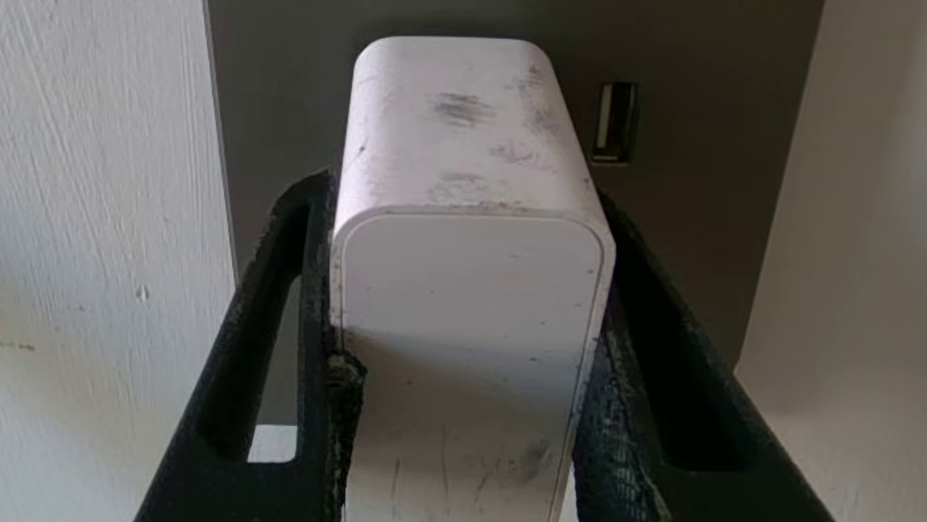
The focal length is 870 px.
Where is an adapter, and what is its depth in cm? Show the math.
Pixel: (464, 285)
Edges: (332, 313), (604, 313)
Size in the image = 604 - 332 = 272 px
Real size ≈ 2.8 cm
Distance = focal length · real size / size in the image = 870 · 2.8 / 272 = 9.0 cm
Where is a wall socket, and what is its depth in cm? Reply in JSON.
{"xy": [715, 58], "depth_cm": 11.4}
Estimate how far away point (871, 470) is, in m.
0.163
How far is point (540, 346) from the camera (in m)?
0.091
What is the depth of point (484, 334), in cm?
9.0
